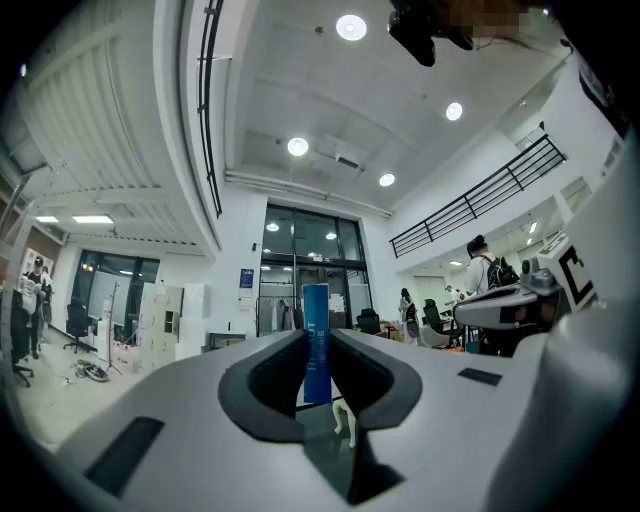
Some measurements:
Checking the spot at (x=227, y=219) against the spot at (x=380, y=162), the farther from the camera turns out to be the spot at (x=380, y=162).
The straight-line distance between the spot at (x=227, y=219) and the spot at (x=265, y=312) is 2.54 m.
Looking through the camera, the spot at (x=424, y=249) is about 4.33 m away.
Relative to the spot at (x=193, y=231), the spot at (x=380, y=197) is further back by 3.85 m.
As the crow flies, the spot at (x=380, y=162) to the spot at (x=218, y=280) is 5.95 m.
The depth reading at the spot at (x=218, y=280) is 2.97 m.
